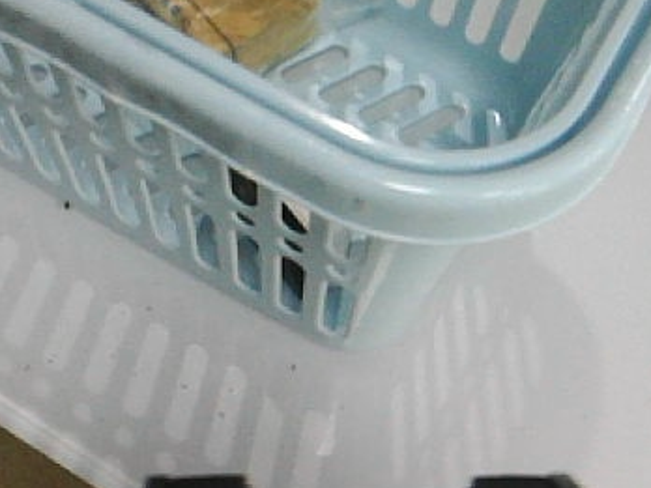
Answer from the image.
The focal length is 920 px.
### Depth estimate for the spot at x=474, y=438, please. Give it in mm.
It's about 382 mm away.

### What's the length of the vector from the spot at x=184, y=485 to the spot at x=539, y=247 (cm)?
Around 34.2 cm.

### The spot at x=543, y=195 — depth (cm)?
Approximately 22.3 cm.

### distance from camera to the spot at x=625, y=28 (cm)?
24.9 cm.

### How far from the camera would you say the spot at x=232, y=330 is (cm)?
Roughly 39.5 cm.

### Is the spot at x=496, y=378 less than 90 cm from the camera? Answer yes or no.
yes

